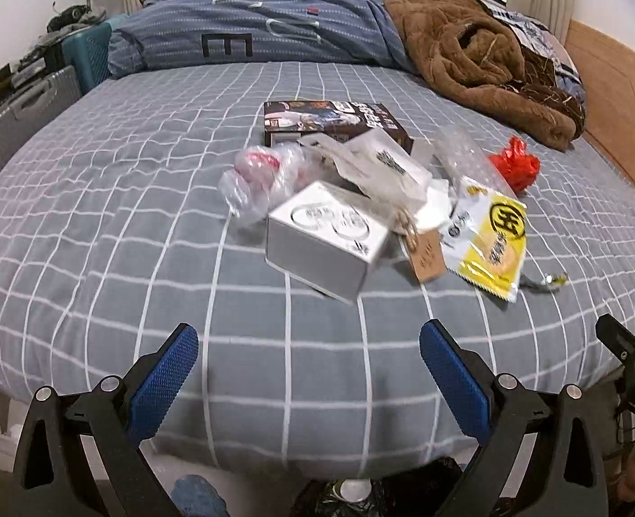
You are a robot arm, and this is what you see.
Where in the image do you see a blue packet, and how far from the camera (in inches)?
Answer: I don't see the blue packet anywhere in the frame.
ok so point column 487, row 52 and the dark carton at column 333, row 122, which one is further away from the camera in this shot
Tell me briefly.
Answer: It would be point column 487, row 52.
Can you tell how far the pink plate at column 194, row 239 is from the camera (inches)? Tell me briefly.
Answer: The camera can't see the pink plate from here.
Give the pixel coordinates of a grey checked bed.
Answer: column 130, row 235
